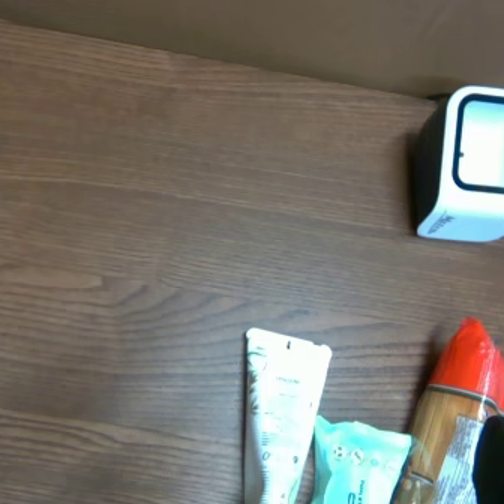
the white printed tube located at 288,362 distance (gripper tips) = 328 mm
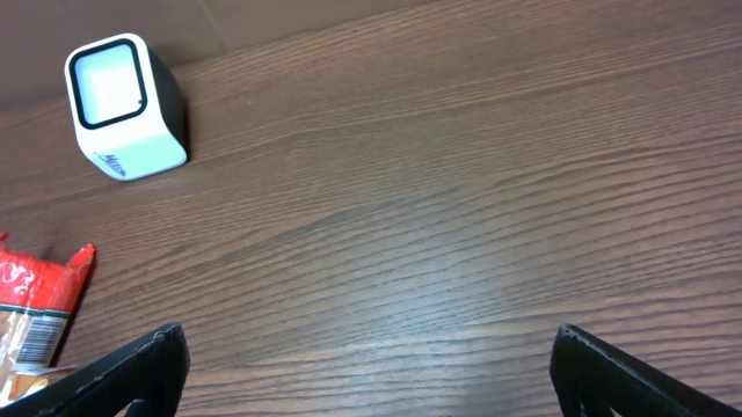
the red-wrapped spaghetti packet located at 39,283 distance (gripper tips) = 381 mm
